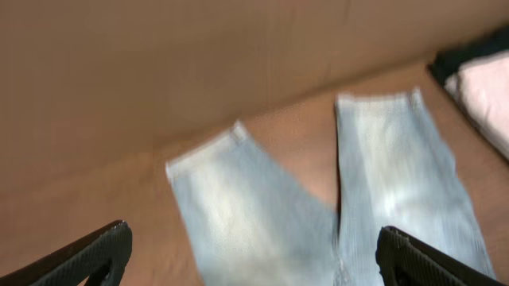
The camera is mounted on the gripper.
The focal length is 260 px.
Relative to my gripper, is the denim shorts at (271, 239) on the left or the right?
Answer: right
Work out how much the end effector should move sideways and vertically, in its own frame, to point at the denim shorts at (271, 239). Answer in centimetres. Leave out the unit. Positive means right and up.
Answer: [3.0, -29.5]
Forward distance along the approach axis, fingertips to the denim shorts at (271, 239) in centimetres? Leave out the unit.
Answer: 27.8
